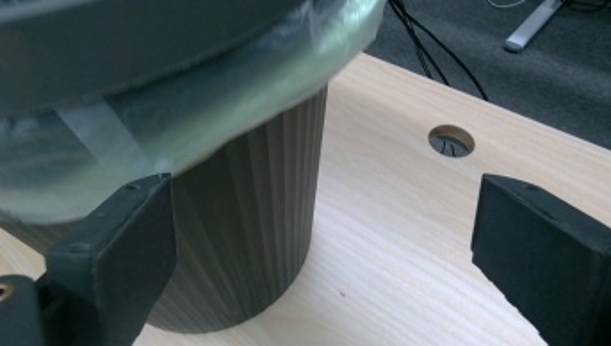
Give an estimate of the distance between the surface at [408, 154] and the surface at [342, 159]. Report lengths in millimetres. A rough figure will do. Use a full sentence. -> The distance separating the surface at [408, 154] and the surface at [342, 159] is roughly 72mm.
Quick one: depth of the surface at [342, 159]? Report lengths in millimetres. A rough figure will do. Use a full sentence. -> In this image, the depth of the surface at [342, 159] is roughly 420mm.
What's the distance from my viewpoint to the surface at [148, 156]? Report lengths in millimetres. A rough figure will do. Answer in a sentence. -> The camera's distance to the surface at [148, 156] comes out to 122mm.
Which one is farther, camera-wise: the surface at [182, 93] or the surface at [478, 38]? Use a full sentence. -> Of the surface at [182, 93] and the surface at [478, 38], the one with the larger depth is the surface at [478, 38].
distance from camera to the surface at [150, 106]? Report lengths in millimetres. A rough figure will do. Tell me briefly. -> The depth at the surface at [150, 106] is 116mm.
